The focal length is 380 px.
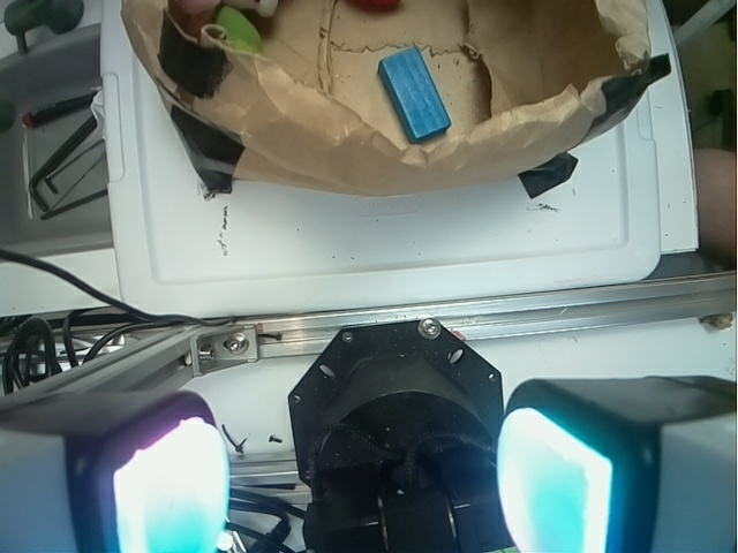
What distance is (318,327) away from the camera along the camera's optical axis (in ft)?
0.92

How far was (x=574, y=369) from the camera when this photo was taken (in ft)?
0.92

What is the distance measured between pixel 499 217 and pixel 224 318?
221 mm

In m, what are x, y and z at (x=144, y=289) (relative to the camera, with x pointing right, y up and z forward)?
(-0.156, -0.006, 0.283)

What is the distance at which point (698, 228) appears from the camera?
28.5cm

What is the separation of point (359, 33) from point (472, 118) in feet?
0.34

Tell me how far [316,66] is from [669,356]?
34.9cm

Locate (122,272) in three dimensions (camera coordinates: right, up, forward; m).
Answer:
(-0.174, 0.007, 0.284)

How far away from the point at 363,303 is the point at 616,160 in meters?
0.23

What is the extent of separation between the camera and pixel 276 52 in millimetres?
263

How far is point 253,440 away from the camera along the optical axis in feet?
0.91

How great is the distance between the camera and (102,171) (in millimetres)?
289

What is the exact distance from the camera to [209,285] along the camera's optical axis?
0.28 metres

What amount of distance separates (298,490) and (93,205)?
10.58 inches

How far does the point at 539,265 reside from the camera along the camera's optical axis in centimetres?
28.4

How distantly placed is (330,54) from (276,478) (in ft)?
1.02

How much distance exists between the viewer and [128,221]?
286 millimetres

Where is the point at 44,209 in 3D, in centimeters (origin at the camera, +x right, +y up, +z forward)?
(-24.6, 5.8, 28.8)
